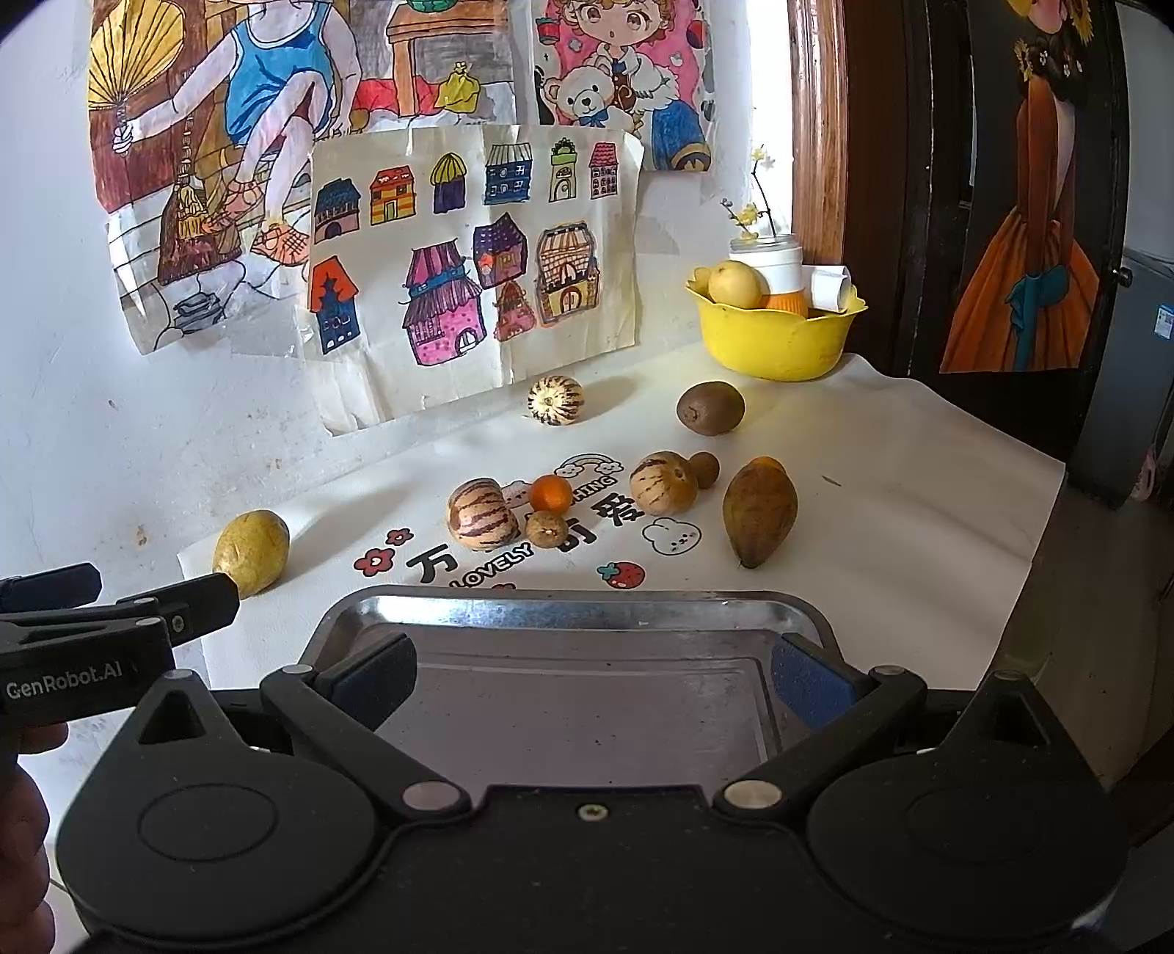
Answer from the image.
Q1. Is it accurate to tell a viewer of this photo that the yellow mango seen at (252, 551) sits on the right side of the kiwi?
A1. No.

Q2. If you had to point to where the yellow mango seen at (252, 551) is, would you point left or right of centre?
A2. Left.

